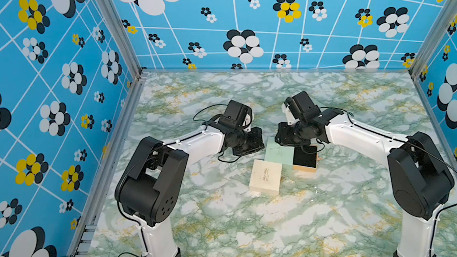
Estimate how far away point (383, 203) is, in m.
0.88
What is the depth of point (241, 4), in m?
1.04
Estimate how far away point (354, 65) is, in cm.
124.4
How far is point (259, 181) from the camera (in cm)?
88.8
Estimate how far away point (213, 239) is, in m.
0.81
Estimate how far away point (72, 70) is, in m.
0.86
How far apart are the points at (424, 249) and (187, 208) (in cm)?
61.8
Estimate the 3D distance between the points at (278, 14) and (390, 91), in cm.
54.2
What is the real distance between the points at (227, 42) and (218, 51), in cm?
6.3
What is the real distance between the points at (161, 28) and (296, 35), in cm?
51.7
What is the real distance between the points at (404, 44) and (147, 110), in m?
1.03
